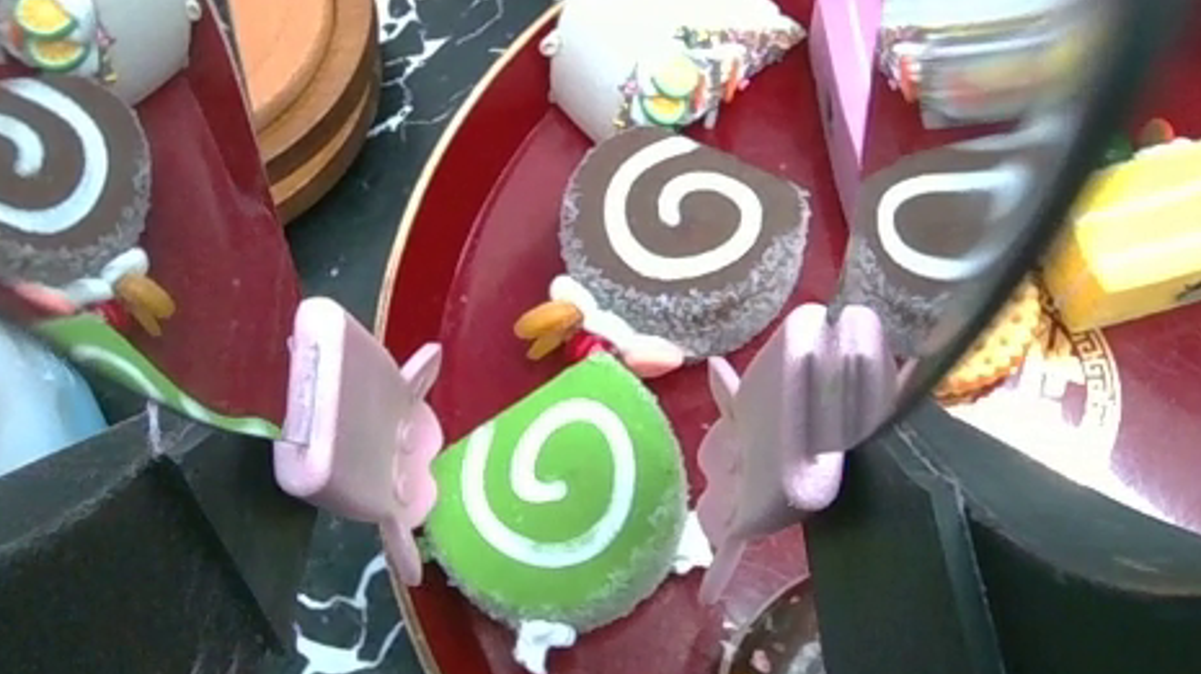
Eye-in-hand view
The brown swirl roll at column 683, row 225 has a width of 6.0 centimetres.
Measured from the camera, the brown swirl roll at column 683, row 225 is 27.1 centimetres away.
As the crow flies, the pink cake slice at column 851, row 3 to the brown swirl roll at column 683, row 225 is 8.6 centimetres.
